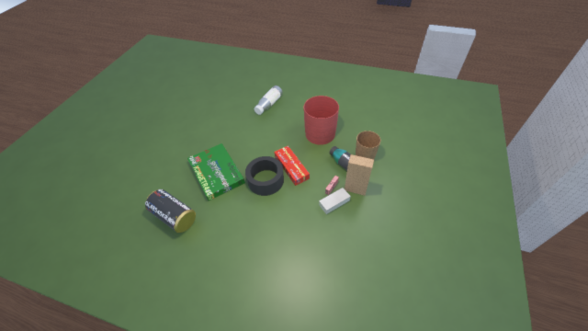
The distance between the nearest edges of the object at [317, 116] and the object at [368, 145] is 7.9 centimeters.
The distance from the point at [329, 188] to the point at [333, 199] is 3.4 centimeters.
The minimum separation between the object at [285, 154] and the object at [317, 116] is 7.6 centimeters.
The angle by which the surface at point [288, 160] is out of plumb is 89°.
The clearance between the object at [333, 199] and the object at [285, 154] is 8.7 centimeters.
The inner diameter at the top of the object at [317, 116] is 10.2 centimeters.
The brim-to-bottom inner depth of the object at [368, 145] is 7.2 centimeters.
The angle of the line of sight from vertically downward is 39°.
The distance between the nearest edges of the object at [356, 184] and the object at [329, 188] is 2.3 centimeters.
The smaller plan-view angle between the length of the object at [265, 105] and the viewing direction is 34°.
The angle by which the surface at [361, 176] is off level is 90°.
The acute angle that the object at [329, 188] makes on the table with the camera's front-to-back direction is 37°.
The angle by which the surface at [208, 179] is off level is 0°.
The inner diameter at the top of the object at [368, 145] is 6.5 centimeters.
